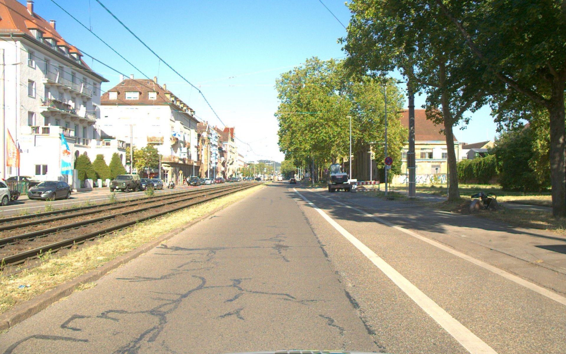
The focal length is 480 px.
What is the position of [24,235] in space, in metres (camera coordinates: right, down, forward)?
(-6.91, 1.53, 12.51)

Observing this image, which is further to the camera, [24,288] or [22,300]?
[24,288]

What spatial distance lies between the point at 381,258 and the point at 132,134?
74884 millimetres

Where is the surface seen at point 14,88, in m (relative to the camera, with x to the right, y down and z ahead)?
(-29.53, -8.88, 51.53)

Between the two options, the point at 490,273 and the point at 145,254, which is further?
the point at 145,254

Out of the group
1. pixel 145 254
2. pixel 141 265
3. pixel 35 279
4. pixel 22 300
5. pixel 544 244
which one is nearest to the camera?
pixel 22 300

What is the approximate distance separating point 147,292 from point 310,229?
854cm

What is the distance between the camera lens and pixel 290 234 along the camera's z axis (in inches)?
502

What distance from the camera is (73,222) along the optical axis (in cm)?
1685

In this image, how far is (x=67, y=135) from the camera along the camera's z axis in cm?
5389

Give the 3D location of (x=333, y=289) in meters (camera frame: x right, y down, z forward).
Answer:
(0.63, 1.51, 6.56)

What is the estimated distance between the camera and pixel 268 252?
31.7ft

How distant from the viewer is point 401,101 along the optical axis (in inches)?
2780

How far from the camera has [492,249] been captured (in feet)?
35.0

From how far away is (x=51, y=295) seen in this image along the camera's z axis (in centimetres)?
573

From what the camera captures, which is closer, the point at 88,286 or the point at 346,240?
the point at 88,286

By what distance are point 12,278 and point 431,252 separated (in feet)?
25.9

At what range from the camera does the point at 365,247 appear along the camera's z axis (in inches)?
419

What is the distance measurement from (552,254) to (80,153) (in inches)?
2631

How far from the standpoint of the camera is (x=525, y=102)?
715 inches

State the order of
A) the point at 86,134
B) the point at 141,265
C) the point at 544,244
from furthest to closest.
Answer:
the point at 86,134, the point at 544,244, the point at 141,265

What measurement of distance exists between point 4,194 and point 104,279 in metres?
26.9

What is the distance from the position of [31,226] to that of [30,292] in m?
10.2
